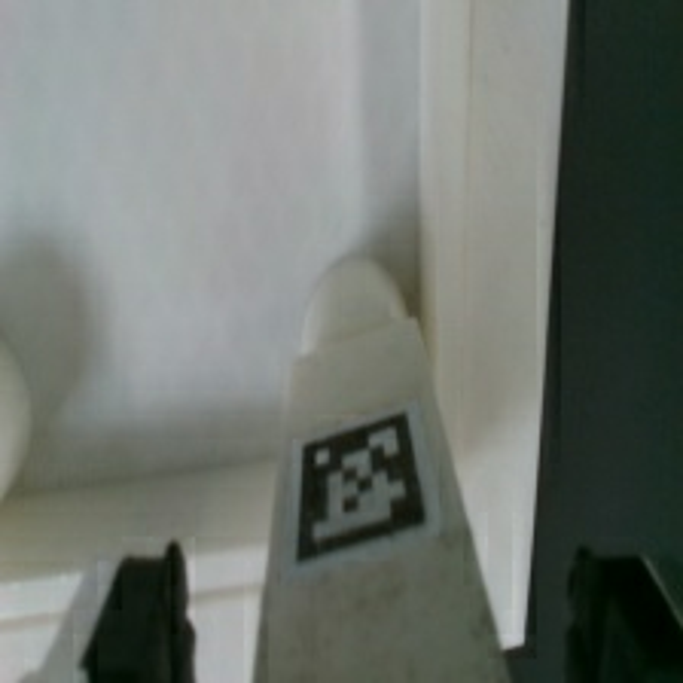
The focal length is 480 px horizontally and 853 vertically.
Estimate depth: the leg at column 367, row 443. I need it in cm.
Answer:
About 8.9 cm from the camera.
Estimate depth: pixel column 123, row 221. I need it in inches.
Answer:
It's about 5.3 in away.
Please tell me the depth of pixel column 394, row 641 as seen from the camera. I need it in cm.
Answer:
6.3 cm from the camera.
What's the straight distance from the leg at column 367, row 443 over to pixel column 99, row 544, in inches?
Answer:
The distance is about 3.6 in.
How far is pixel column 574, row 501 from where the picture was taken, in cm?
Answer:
It's 16.3 cm away.
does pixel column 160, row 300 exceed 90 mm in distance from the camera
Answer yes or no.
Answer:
Yes.
